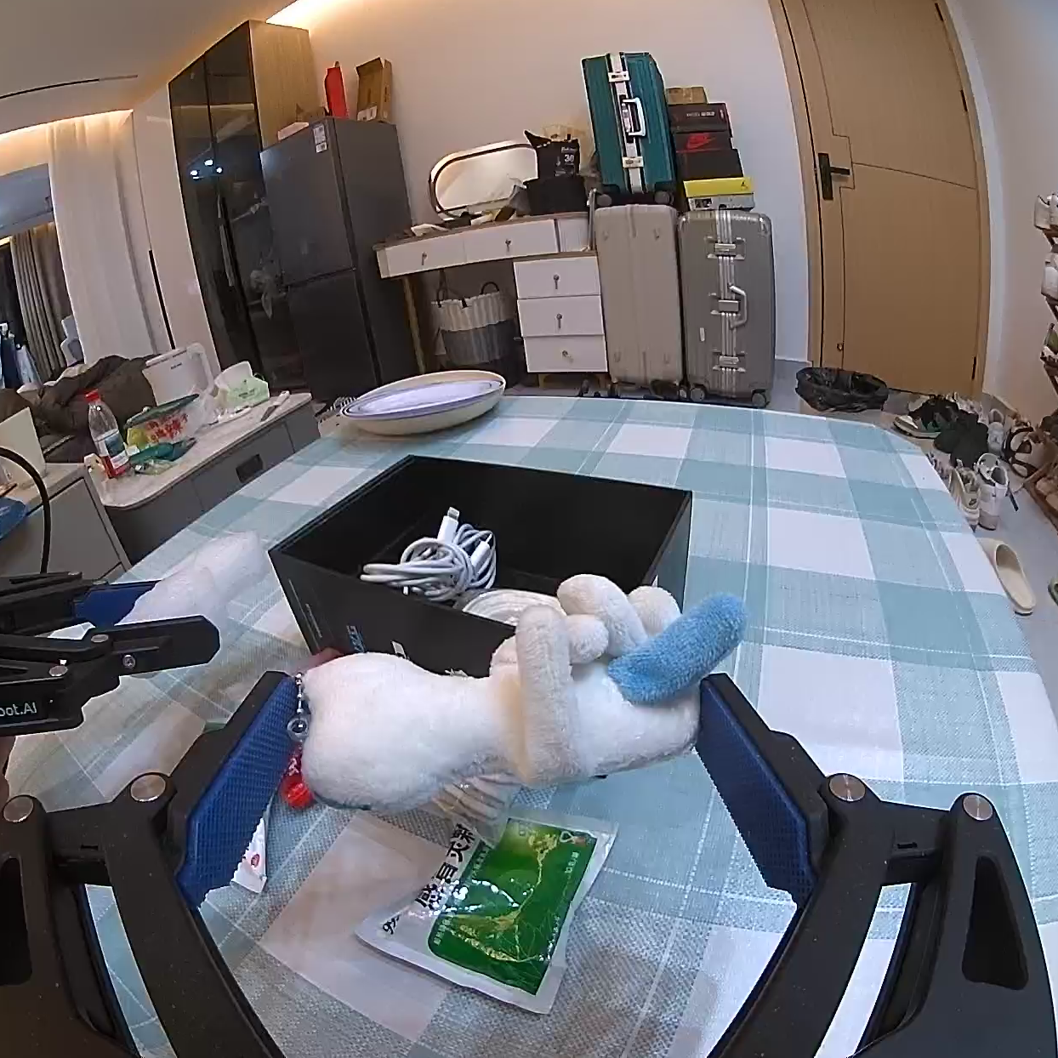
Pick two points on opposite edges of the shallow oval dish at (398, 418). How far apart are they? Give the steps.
Physical size: about 18.0 cm
Edges: (343, 418), (503, 389)
Size in pixels = sqrt((503 - 343)^2 + (418 - 389)^2) = 163 px
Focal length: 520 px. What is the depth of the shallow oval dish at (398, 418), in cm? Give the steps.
Depth = focal length * physical size / size in pixels = 520 * 18.0 / 163 = 57.4 cm
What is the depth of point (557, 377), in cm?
214.8
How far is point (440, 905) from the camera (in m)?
0.145
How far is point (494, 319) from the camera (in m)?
2.108
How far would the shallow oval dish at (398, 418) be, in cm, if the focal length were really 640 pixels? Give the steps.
Depth = focal length * physical size / size in pixels = 640 * 18.0 / 163 = 70.7 cm
